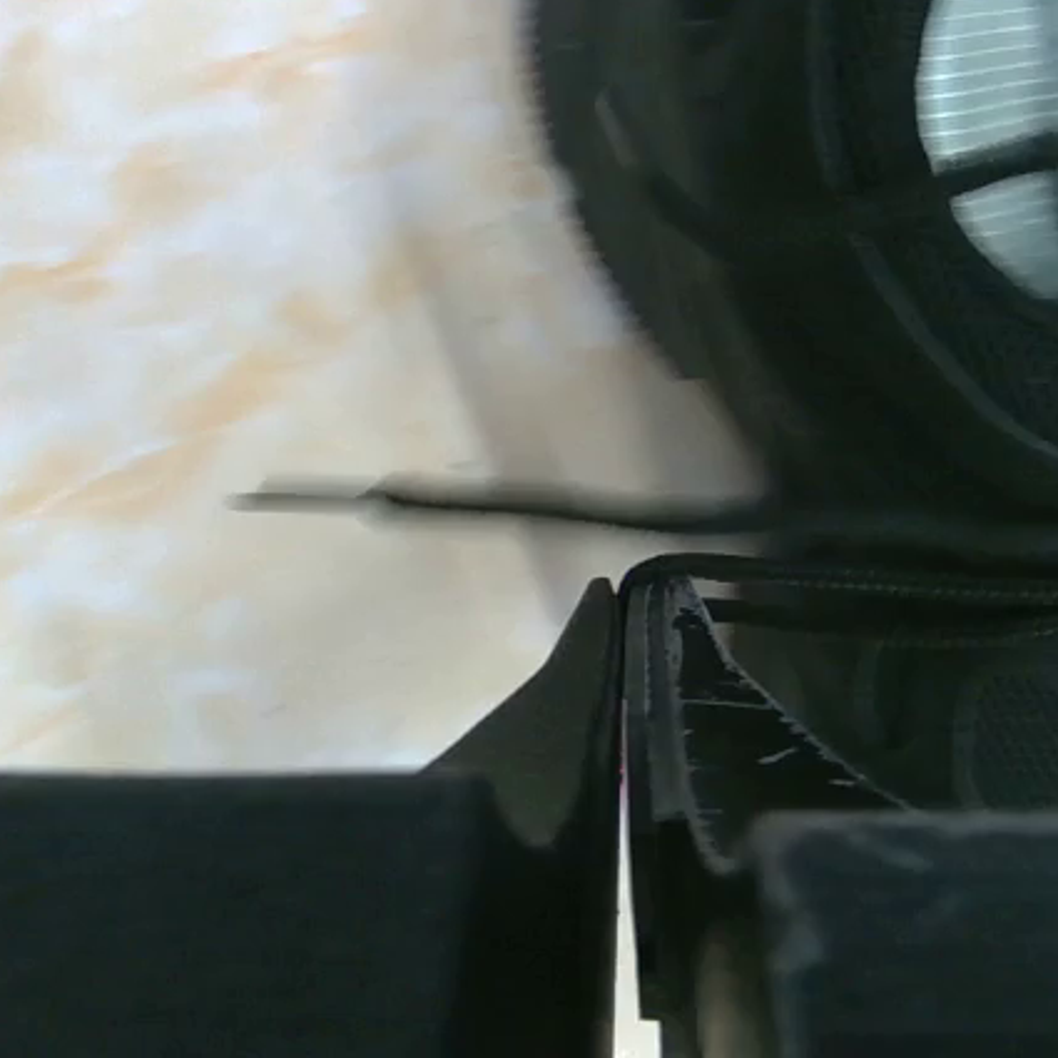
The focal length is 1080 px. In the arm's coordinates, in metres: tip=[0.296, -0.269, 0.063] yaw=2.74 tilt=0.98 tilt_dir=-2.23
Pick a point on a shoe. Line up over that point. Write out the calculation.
Shoe: pixel (929, 85)
Spot straight below the gripper: (546, 583)
Gap right in the picture ≈ 0.030 m
Gap up in the picture ≈ 0.068 m
Picture right, in the arm's axes = (cos(yaw), sin(yaw)) = (cos(2.74), sin(2.74)) = (-0.920, 0.391)
Picture up, in the arm's axes = (-sin(yaw), cos(yaw)) = (-0.391, -0.920)
Move = gap right · picture right + gap up · picture up = 0.030 · (-0.920, 0.391) + 0.068 · (-0.391, -0.920) = (-0.054, -0.051) m
Target = tip + move = (0.296, -0.269) + (-0.054, -0.051) = (0.242, -0.320) m
Distance to move = √((-0.054)² + (-0.051)²) = 0.074 m
Lined up before moving (within 0.02 m)? 0.074 ≥ 0.02, so no
